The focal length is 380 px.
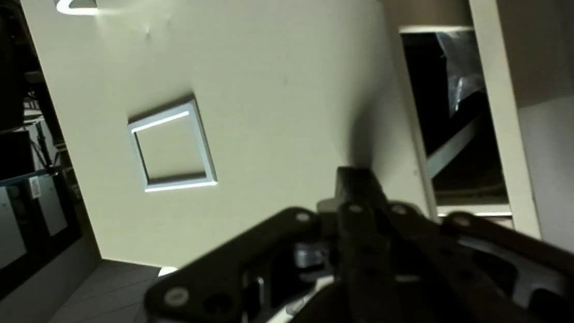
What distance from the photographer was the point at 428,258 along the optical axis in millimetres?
96

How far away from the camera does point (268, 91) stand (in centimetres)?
19.9

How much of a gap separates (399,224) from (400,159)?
5.0 cm

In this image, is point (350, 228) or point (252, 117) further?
point (252, 117)

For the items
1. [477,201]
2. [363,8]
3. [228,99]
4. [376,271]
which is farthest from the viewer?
[477,201]

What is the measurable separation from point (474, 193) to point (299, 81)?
208 millimetres

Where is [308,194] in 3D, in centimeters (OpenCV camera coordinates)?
(1.1, 1.7, 19.9)

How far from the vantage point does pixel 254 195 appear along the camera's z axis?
0.23 m

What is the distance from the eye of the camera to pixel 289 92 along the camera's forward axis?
19.1 cm

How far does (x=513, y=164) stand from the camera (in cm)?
25.6

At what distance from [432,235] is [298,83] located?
105 mm

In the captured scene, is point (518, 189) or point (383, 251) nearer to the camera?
point (383, 251)

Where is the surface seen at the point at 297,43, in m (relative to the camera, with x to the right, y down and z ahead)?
(0.005, -0.057, 0.181)

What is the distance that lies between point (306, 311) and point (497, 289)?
4.2 cm

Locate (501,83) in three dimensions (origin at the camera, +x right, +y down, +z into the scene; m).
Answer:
(0.138, -0.050, 0.245)

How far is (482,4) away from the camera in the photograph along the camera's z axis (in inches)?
9.42

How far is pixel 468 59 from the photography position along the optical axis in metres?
0.28

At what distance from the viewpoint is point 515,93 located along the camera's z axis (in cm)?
24.5

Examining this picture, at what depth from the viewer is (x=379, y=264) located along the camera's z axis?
92 millimetres

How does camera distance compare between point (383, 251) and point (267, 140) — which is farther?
point (267, 140)

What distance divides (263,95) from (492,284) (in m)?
0.14

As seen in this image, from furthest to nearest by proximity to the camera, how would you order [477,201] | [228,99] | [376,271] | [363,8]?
[477,201] → [228,99] → [363,8] → [376,271]

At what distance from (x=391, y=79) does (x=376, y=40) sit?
0.02 metres
